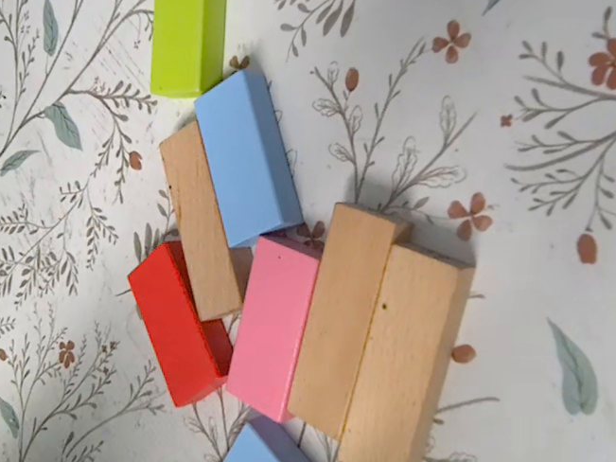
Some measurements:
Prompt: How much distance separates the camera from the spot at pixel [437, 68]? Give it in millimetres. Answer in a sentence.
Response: The spot at pixel [437, 68] is at a depth of 218 mm.

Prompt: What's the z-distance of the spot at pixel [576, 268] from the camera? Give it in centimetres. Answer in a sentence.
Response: From where the picture was taken, the spot at pixel [576, 268] is about 19.4 cm away.

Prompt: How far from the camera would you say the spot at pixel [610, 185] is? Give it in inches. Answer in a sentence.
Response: Relative to the camera, the spot at pixel [610, 185] sits at a depth of 7.4 in.

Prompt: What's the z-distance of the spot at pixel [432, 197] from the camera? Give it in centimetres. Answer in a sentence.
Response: The spot at pixel [432, 197] is at a depth of 21.9 cm.

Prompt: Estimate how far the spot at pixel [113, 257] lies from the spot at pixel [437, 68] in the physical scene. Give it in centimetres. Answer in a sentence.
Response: The spot at pixel [113, 257] lies at a distance from the spot at pixel [437, 68] of about 18.2 cm.

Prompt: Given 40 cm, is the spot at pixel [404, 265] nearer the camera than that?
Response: yes

